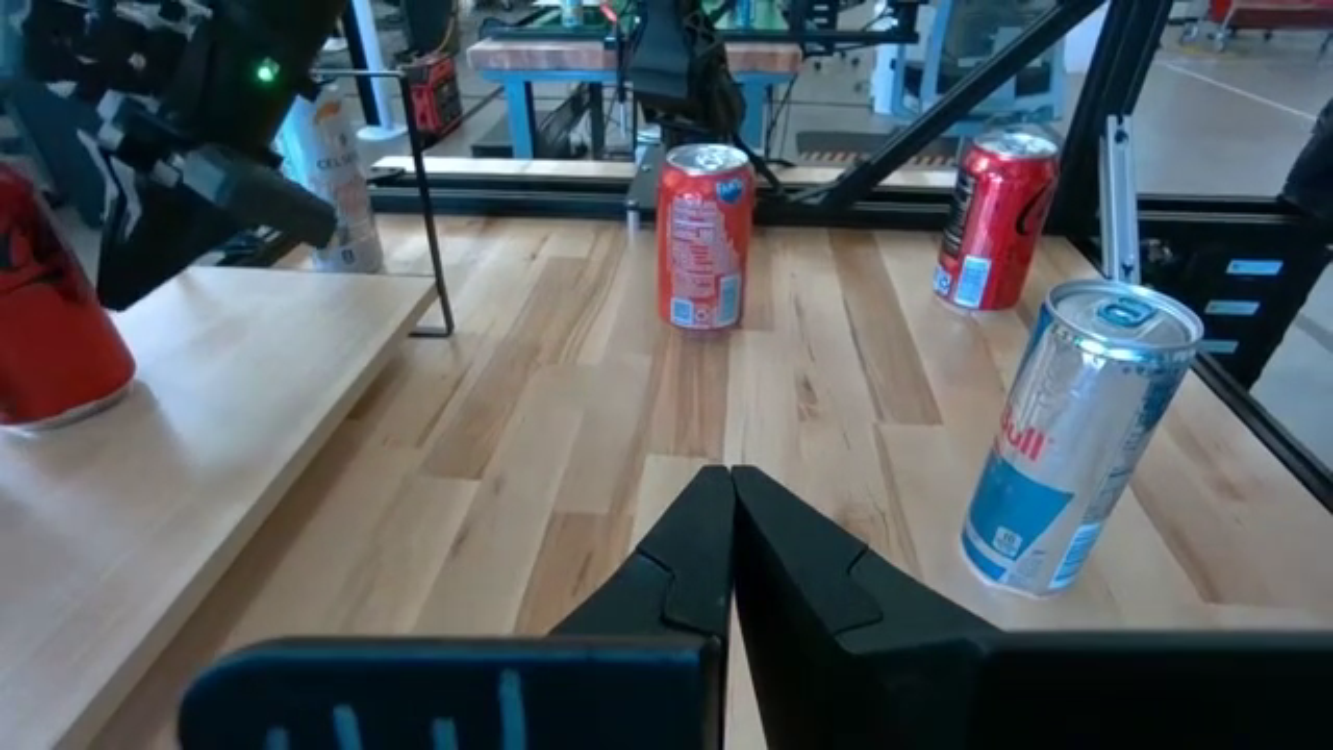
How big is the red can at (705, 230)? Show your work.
Physical span ~ 12.6 cm
Edge pixels: (705, 144), (705, 328)
Span in the image = 328 - 144 = 184 px
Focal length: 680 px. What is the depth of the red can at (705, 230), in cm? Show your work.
Depth = focal length * physical span / span in the image = 680 * 12.6 / 184 = 46.6 cm
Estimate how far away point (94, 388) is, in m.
0.341
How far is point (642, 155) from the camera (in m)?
0.780
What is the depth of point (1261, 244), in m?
0.620
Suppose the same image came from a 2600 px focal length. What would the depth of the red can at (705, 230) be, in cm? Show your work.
Depth = focal length * physical span / span in the image = 2600 * 12.6 / 184 = 178.0 cm
